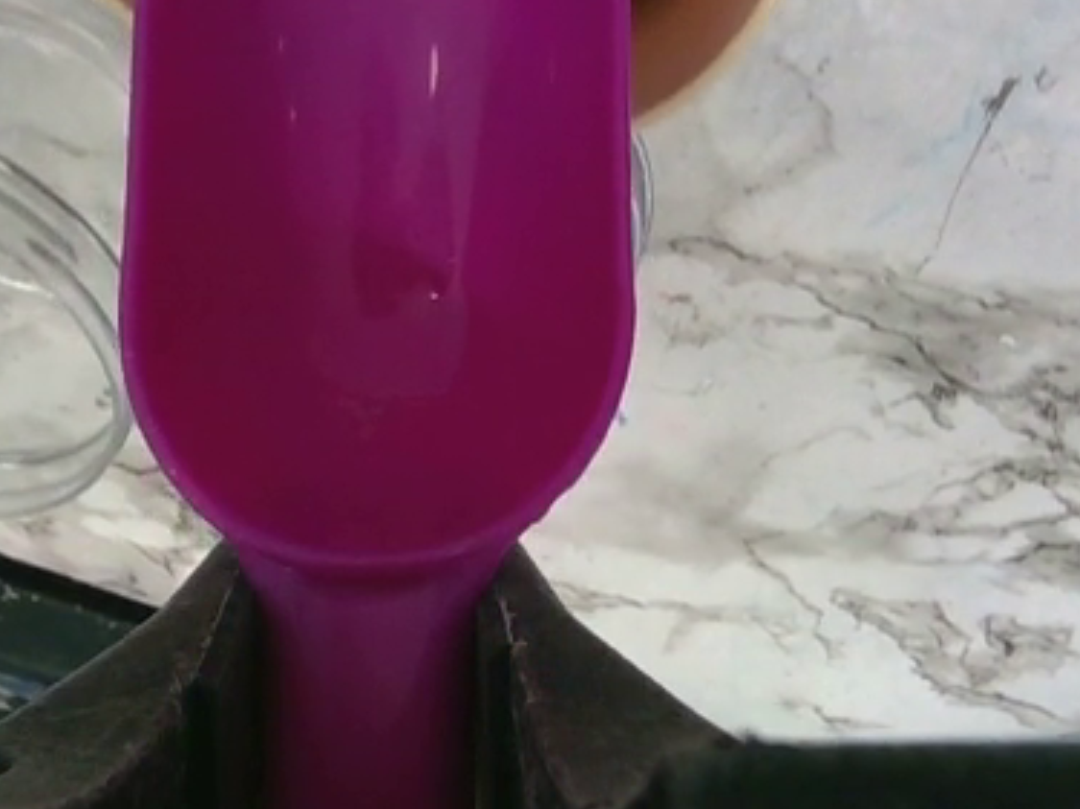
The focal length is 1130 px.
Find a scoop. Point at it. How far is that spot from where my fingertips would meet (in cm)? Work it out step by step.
Where the fingertips would meet: pixel (387, 539), depth ≈ 14.9 cm
Scoop: pixel (381, 309), depth ≈ 14.3 cm
Forward = object depth − fingertip depth = 14.3 − 14.9 = -0.6 cm
Right of the fingertips ≈ -0.1 cm
Down from the fingertips ≈ -3.0 cm
Total distance = √(forward² + right² + down²) = √((-0.6)² + (-0.1)² + (-3.0)²) = 3.1 cm
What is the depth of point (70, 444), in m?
0.300
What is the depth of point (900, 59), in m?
0.192
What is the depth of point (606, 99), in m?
0.133
